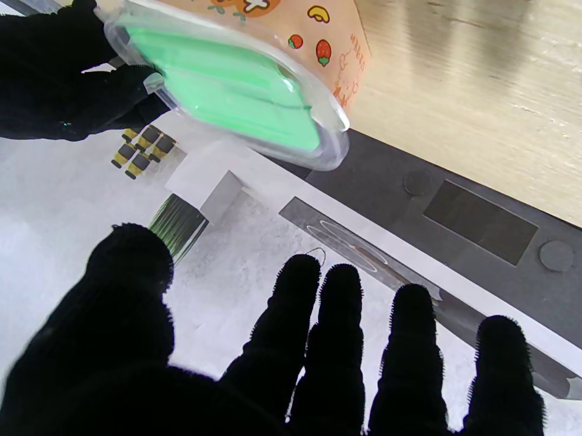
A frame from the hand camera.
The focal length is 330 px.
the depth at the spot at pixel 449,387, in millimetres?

385 mm, roughly.

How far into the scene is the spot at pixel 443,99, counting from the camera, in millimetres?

221 mm.

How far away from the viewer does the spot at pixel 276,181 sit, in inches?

That's 20.1 in.

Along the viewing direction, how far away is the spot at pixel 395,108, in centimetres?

Looks like 27.4 cm.

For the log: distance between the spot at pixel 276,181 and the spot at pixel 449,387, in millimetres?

Somewhere around 355 mm.

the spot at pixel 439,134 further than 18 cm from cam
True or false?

True

